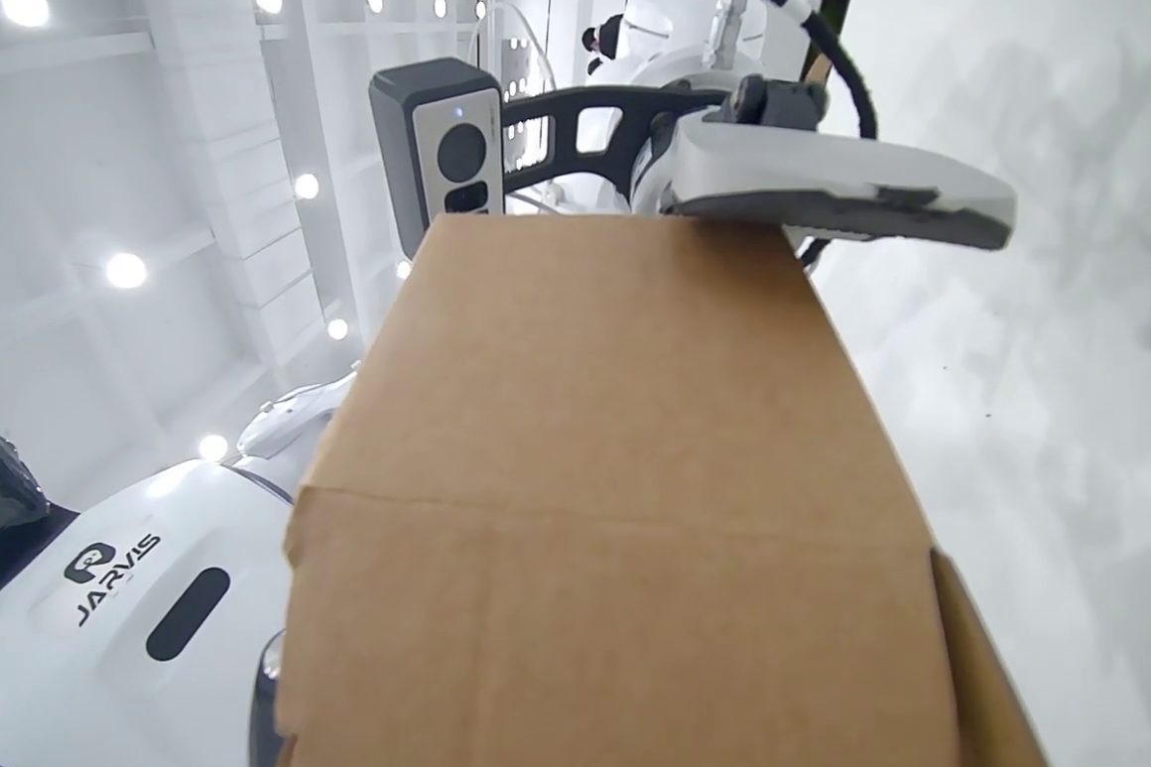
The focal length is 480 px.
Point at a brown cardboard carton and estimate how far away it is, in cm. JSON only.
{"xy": [632, 627], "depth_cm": 4.9}
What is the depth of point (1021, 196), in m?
0.192
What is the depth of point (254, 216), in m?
4.588
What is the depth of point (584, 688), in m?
0.047
